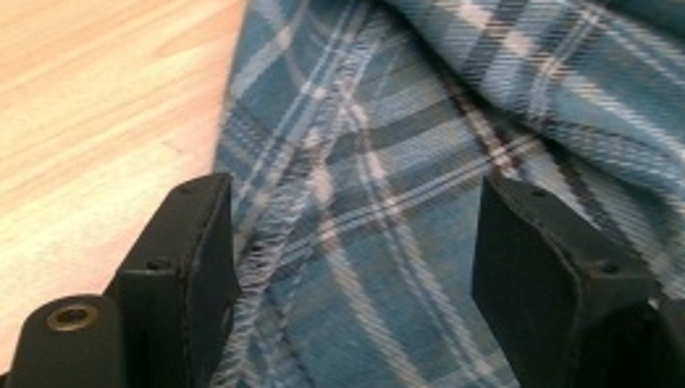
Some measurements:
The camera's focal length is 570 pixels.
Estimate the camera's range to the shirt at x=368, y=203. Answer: 12.3 centimeters
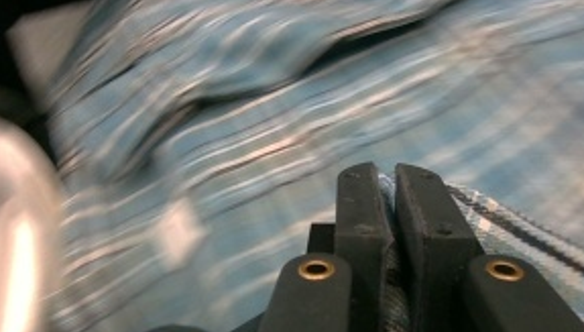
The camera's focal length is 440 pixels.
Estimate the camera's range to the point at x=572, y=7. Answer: 26.5 centimeters
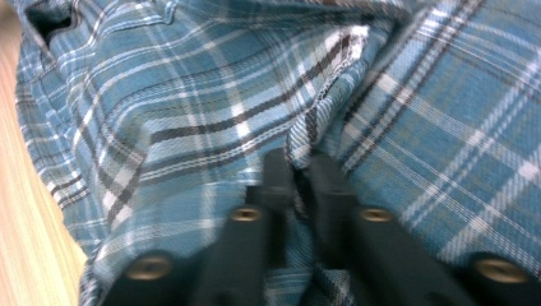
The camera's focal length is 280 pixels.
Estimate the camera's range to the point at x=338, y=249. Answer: 7.6 centimeters
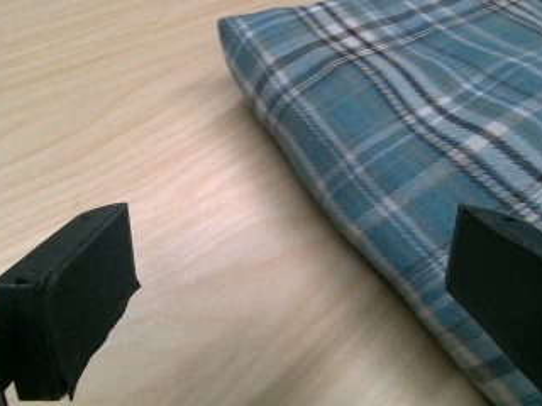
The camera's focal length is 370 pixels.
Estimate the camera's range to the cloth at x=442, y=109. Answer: 14.3 centimeters
